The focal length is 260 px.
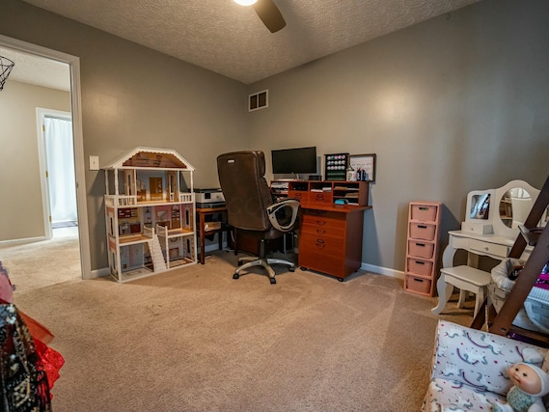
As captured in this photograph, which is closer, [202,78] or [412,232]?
[412,232]

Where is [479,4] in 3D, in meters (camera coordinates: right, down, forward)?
(1.65, -1.63, 2.11)

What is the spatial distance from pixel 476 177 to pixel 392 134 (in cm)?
82

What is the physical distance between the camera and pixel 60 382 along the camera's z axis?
50.0 inches

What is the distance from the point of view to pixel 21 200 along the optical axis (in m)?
3.86

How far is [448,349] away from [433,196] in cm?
174

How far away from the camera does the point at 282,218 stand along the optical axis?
9.14 feet

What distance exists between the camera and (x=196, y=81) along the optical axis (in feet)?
10.9

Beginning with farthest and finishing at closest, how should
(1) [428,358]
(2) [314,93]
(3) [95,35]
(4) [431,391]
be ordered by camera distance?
(2) [314,93], (3) [95,35], (1) [428,358], (4) [431,391]

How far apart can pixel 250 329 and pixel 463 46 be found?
2.84 meters

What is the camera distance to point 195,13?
2222 millimetres

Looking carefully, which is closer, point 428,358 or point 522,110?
point 428,358

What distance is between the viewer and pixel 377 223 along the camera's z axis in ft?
9.23

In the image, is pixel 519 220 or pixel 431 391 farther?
pixel 519 220

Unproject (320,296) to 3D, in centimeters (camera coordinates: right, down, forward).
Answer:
(40, 78, 223)

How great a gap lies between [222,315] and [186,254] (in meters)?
1.57

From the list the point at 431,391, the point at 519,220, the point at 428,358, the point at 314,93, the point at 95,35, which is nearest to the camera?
the point at 431,391

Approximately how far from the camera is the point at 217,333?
66.8 inches

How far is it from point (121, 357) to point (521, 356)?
187cm

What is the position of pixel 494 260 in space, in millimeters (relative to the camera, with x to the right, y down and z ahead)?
(1835, 460, 2176)

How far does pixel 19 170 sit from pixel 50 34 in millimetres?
2608

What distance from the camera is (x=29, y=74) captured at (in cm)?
346

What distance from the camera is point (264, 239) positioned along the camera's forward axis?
2622mm
